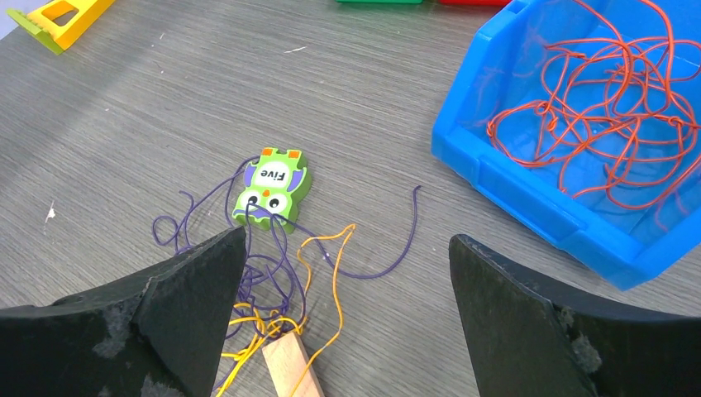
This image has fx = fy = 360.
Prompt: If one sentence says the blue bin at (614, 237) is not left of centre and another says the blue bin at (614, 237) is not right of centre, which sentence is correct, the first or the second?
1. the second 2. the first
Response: 2.

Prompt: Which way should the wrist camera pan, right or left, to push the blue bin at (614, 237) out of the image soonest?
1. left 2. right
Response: 1.

